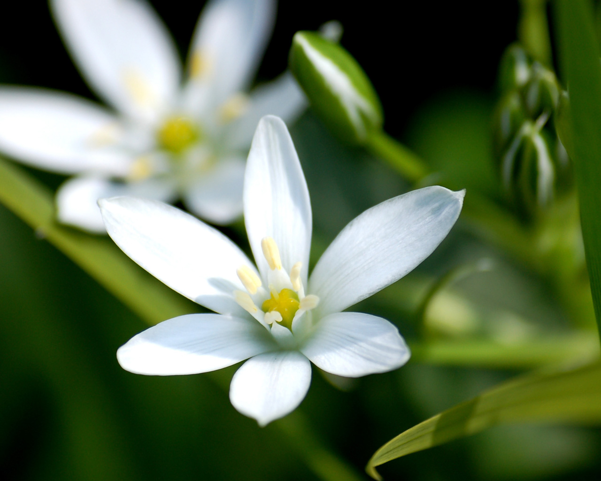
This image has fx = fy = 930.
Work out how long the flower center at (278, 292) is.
0.4 inches
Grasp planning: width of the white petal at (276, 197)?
0.3 inches
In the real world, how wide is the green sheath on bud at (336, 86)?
0.3 inches
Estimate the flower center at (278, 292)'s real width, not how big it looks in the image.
0.3 inches
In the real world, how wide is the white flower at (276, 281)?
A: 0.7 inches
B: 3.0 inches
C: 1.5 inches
C: 1.5 inches
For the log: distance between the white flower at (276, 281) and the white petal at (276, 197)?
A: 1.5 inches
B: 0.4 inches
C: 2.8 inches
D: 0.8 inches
B: 0.4 inches
